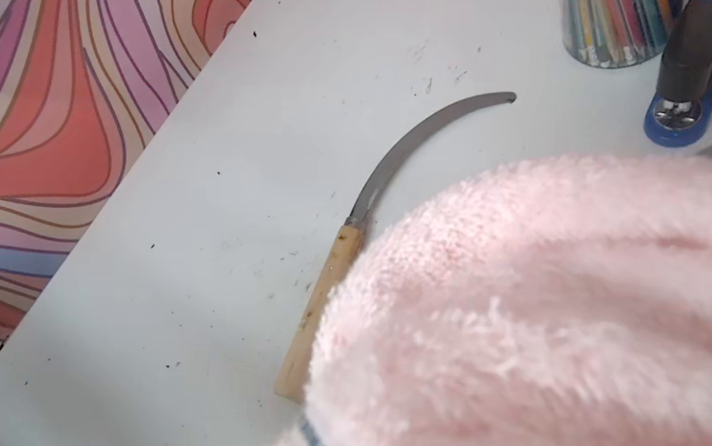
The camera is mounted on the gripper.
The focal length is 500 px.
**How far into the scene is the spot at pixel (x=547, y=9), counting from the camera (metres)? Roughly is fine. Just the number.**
0.44

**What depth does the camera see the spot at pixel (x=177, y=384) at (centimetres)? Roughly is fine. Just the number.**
42

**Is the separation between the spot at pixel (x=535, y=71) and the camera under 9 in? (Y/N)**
N

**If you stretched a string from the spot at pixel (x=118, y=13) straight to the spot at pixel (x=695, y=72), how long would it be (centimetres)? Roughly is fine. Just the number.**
59

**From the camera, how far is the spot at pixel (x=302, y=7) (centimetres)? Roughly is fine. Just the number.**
60

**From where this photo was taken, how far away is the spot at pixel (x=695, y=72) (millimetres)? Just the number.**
294

